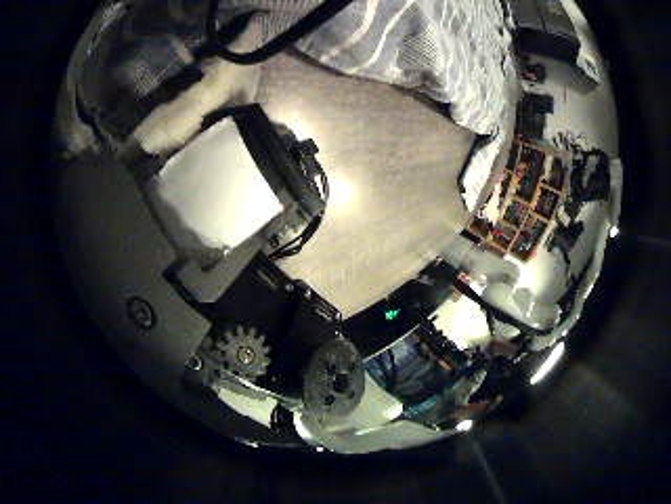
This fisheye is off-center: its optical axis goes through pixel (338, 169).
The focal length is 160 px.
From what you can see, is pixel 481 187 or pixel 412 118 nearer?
pixel 412 118

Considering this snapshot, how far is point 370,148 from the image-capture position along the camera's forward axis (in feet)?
0.323

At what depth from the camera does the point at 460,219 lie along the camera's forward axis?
26.5 cm

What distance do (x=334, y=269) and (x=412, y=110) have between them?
142 millimetres

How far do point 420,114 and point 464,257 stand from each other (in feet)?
1.551

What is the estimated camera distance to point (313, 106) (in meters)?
0.075

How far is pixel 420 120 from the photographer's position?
114 mm

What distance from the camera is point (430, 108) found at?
0.117m

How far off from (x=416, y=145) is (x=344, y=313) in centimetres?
23.2

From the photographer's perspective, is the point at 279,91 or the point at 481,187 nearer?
the point at 279,91

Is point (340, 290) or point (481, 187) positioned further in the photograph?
point (481, 187)

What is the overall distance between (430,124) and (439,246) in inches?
9.95

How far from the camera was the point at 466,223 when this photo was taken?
31.9cm

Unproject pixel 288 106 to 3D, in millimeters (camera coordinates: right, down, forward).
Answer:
(-23, -30, 69)

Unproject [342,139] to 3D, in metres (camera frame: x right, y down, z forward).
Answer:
(0.003, -0.017, 0.088)

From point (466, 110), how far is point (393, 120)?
87mm

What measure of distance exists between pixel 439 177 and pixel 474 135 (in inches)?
4.44

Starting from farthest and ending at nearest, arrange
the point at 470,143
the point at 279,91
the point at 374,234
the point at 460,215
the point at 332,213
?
the point at 460,215 > the point at 470,143 > the point at 374,234 > the point at 332,213 > the point at 279,91

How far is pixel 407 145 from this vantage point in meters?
0.115

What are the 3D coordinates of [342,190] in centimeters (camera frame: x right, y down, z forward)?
(0.3, 1.3, 9.9)

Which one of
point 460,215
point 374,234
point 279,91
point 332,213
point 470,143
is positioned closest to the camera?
point 279,91

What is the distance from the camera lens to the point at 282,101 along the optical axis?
67mm

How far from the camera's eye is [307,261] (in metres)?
0.103
